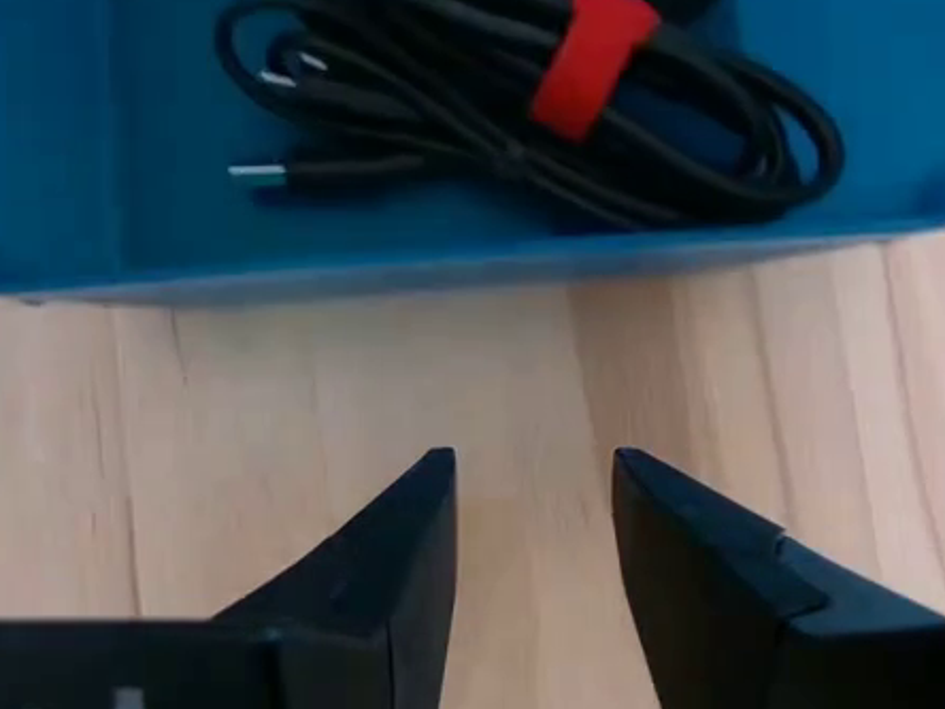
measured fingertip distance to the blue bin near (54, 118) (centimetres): 12.8
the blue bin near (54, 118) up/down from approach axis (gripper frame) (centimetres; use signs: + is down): -5.2
